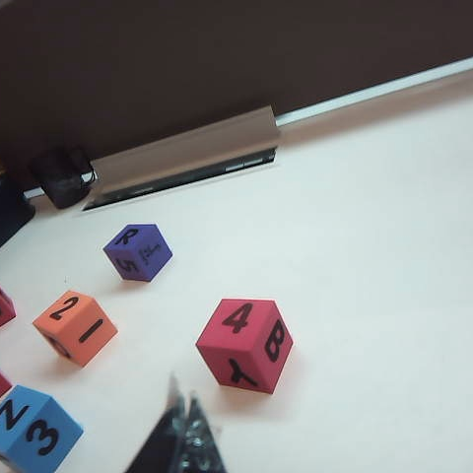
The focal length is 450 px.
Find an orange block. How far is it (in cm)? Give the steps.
Location: (76, 325)
Edges: (55, 302), (97, 350)
Apparent span = √((97 − 55)² + (350 − 302)²) = 64 px
True span ≈ 6.8 cm
Depth = focal length × true span / apparent span = 450 × 6.8 / 64 = 47.8 cm
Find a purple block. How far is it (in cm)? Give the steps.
Location: (137, 251)
Edges: (120, 231), (158, 272)
Apparent span = √((158 − 120)² + (272 − 231)²) = 56 px
True span ≈ 6.9 cm
Depth = focal length × true span / apparent span = 450 × 6.9 / 56 = 55.4 cm
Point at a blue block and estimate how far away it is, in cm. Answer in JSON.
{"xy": [30, 433], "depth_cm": 34.4}
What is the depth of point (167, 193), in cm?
73.7
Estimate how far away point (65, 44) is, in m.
0.749
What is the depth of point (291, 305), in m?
0.410
